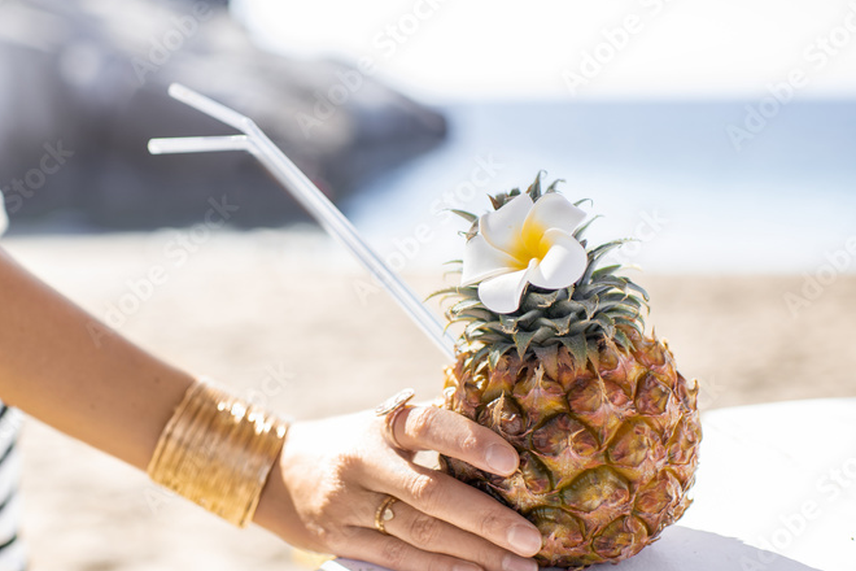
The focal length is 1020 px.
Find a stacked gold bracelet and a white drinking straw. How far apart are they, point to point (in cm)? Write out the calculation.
Stacked gold bracelet: pixel (218, 452), depth ≈ 51.3 cm
White drinking straw: pixel (302, 196), depth ≈ 53.8 cm
Gap across the image ≈ 13.7 cm
Depth gap = 53.8 - 51.3 = 2.5 cm
Distance = sqrt(gap across the image^2 + depth gap^2) = sqrt(13.7^2 + 2.5^2) = 13.9 cm
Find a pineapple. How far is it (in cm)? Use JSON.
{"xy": [576, 410], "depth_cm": 46.5}
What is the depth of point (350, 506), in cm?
48.9
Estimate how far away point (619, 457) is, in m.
0.465
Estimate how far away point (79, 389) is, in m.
0.500
